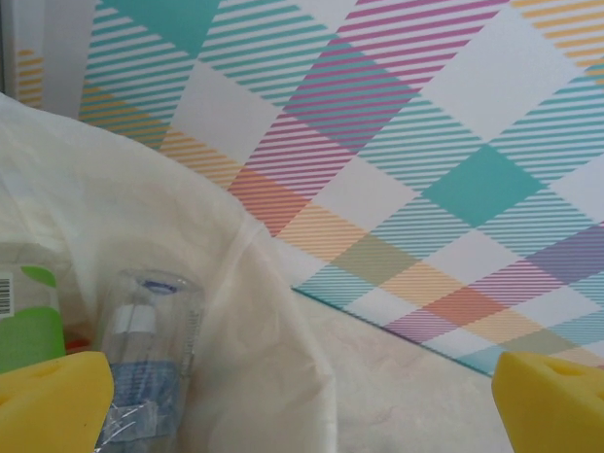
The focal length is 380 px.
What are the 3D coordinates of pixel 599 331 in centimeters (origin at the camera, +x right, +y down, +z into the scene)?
(45.1, 15.9, 57.6)

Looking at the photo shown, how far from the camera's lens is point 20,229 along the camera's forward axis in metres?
0.224

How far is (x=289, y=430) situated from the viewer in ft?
0.612

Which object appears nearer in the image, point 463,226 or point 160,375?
point 160,375

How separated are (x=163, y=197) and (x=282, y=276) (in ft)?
0.248

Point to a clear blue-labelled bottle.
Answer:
[144,363]

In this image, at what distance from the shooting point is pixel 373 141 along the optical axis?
0.374m

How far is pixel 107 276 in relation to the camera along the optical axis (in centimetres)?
26.4

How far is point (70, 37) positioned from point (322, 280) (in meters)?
0.419

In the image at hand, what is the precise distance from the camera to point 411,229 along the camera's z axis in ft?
1.519

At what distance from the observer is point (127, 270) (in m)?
0.258

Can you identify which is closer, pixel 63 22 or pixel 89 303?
pixel 89 303

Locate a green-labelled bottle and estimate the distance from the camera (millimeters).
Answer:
[27, 325], 202 millimeters

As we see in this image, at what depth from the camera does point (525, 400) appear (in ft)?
0.268

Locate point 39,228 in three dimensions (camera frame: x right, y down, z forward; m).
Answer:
(-0.159, 0.001, 0.228)

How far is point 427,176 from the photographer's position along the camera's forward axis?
1.303 ft

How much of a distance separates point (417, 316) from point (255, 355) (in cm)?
45.1

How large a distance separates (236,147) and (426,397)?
49.7 centimetres

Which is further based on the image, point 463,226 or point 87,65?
point 463,226
